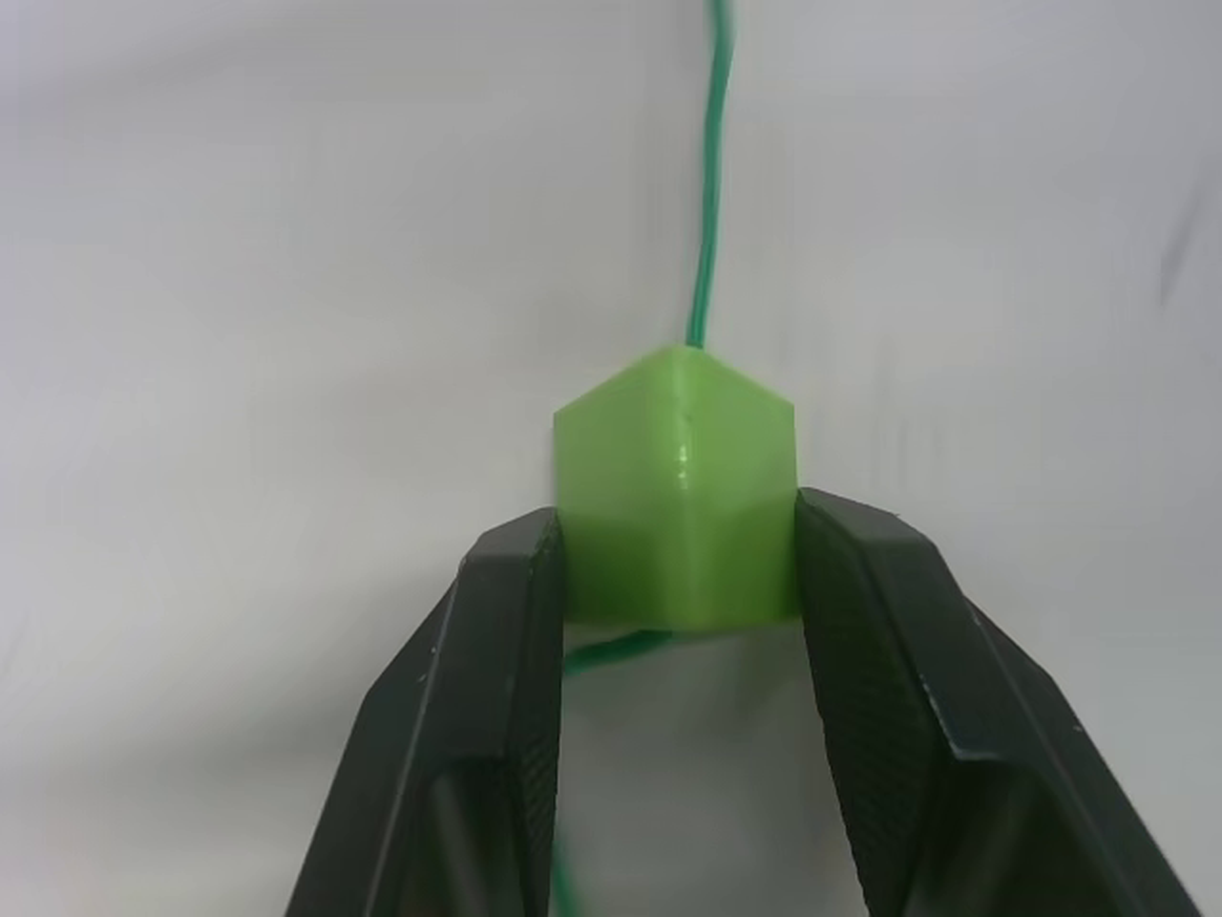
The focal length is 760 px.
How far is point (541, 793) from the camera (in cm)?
7.0
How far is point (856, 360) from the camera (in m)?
0.113
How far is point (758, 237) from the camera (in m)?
0.118
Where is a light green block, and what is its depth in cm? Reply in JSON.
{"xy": [676, 457], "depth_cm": 8.5}
